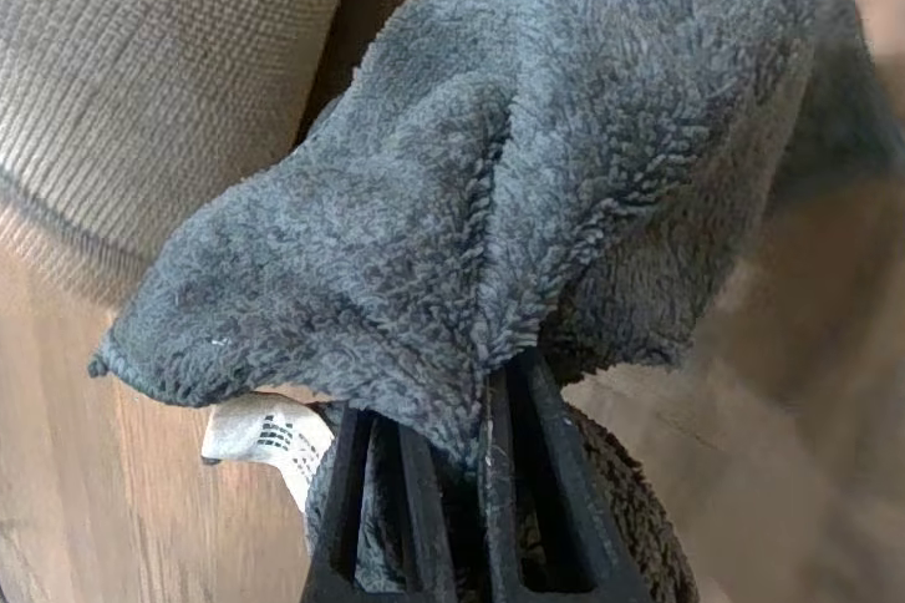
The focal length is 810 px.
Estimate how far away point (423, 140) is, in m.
0.117
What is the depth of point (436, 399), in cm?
10.7
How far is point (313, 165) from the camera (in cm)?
12.7
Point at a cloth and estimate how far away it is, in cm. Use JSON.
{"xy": [618, 89], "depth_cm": 11.2}
